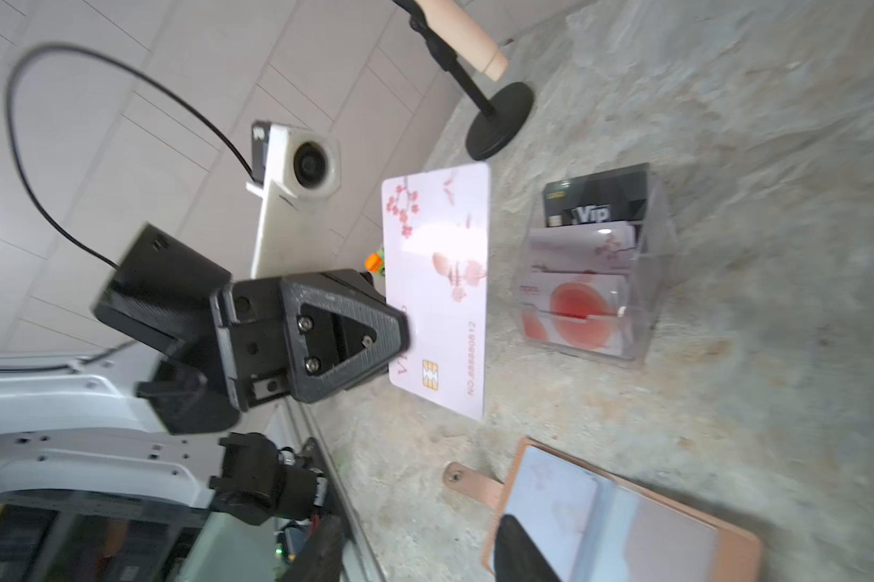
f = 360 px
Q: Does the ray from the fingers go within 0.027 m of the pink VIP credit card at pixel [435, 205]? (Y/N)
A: N.
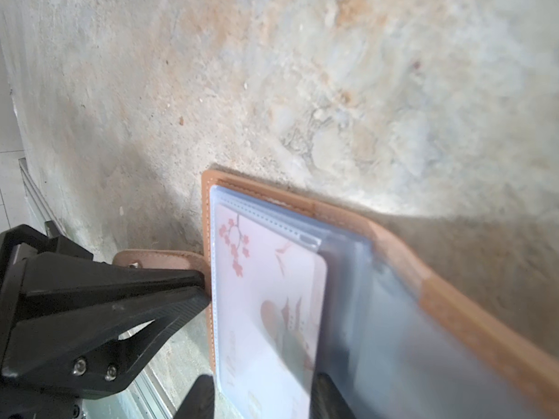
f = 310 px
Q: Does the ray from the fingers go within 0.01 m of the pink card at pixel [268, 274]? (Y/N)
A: N.
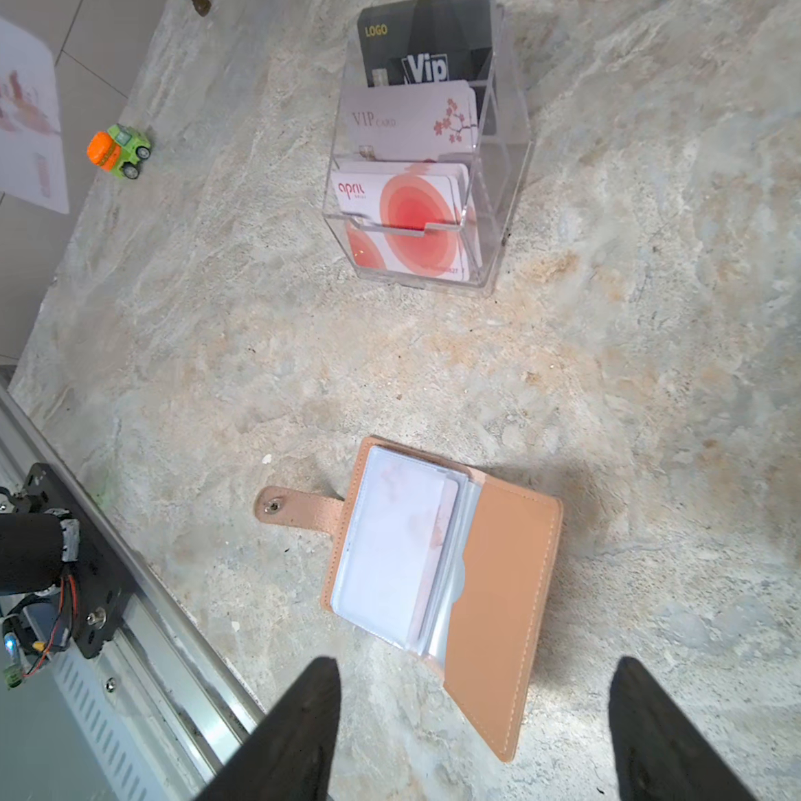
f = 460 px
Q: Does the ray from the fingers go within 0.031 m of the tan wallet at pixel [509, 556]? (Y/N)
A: N.
